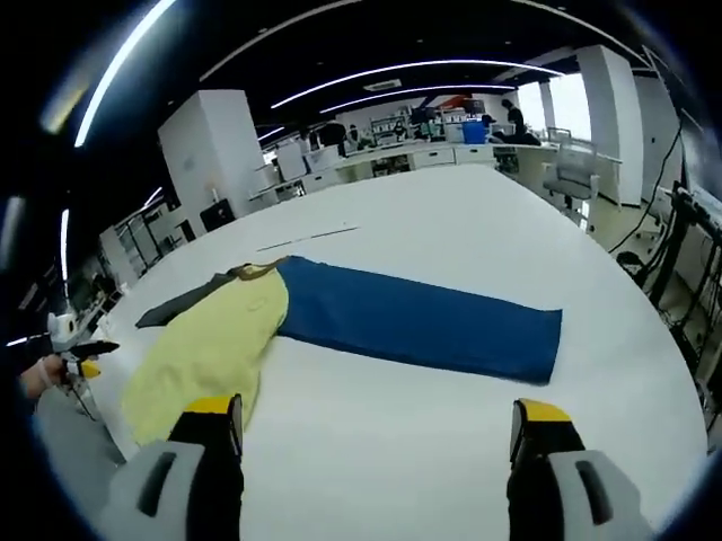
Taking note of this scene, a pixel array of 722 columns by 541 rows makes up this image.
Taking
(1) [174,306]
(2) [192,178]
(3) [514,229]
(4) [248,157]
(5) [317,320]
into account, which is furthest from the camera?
(4) [248,157]

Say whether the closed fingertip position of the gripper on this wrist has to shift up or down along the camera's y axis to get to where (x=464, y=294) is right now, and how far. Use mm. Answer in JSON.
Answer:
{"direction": "up", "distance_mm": 48}

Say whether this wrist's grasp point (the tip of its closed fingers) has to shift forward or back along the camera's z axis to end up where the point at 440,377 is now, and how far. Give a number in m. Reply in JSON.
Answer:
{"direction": "forward", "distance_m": 0.057}

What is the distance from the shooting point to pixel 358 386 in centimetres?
19.7

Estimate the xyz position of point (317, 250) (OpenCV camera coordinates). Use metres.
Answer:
(-0.113, -0.076, 0.465)

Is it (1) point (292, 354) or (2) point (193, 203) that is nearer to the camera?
(1) point (292, 354)

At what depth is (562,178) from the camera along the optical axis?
64.56 inches

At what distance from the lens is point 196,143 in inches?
72.69

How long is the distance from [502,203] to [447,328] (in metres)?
0.400

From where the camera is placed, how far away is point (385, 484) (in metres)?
0.122

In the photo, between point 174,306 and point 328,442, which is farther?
point 174,306

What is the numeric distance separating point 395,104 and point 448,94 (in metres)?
1.549

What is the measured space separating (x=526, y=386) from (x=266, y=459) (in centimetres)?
22.2

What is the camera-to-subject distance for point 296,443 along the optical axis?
0.521ft

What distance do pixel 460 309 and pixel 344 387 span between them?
0.462 feet

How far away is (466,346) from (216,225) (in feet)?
9.686

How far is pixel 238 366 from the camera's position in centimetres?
23.9

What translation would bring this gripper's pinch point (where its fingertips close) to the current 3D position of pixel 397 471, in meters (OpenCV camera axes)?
(0.005, 0.071, 0.000)

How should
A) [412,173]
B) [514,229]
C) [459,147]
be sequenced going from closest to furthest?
[514,229]
[412,173]
[459,147]

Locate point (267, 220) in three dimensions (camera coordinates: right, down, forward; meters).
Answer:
(-0.428, -0.276, 0.866)

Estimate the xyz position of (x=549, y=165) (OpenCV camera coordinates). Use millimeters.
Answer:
(1765, -1240, 1656)

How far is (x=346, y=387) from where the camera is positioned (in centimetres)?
19.8

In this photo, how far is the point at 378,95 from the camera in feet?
15.353

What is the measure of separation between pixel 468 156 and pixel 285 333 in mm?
2314

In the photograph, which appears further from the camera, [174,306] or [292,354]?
[174,306]

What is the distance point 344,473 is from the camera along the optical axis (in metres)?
0.132

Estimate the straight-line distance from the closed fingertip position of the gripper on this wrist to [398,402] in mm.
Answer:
60
